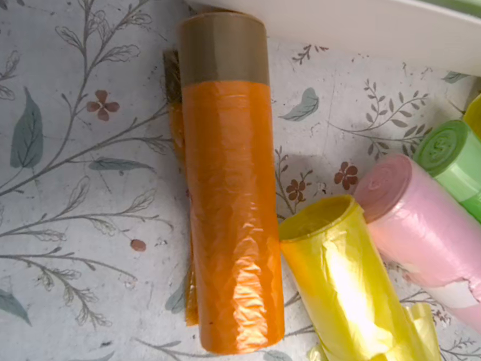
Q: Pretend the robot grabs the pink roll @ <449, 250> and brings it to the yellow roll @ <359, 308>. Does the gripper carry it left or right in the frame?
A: Left
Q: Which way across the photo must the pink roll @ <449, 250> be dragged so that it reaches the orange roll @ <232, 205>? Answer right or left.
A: Left
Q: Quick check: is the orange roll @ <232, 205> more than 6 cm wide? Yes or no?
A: No
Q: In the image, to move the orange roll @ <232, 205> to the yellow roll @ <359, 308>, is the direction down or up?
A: Down
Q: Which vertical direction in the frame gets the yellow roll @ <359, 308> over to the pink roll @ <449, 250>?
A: Up
